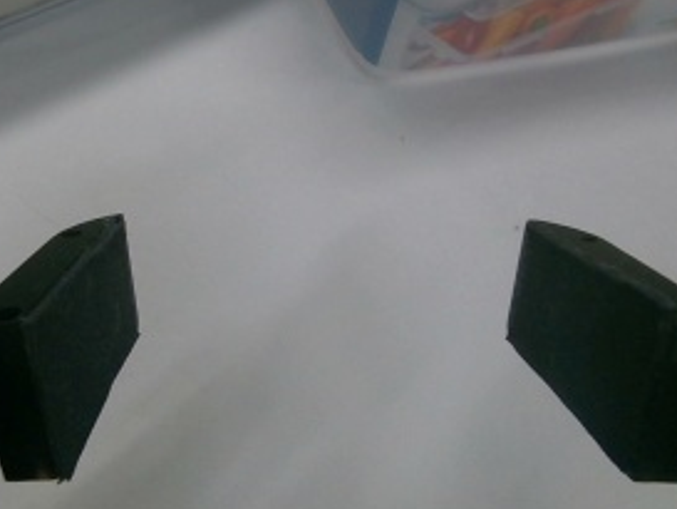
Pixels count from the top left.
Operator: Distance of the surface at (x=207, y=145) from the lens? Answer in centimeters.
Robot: ~18.7cm
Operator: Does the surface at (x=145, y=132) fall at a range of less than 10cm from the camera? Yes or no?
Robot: no
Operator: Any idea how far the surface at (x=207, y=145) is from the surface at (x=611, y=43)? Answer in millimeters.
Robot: ~195mm
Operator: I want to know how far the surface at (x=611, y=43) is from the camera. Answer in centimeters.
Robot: ~26.0cm
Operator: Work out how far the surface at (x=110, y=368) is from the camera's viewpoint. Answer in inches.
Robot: ~3.5in
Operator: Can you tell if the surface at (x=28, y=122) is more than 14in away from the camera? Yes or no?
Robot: no
